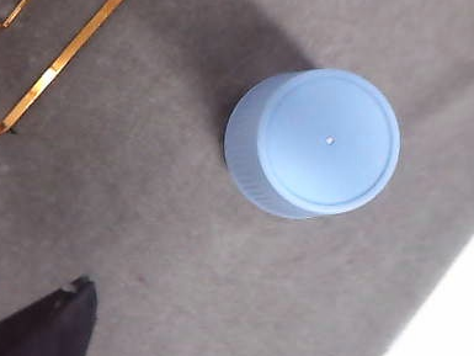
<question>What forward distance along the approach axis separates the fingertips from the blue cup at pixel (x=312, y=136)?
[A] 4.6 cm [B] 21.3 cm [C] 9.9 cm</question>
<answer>C</answer>
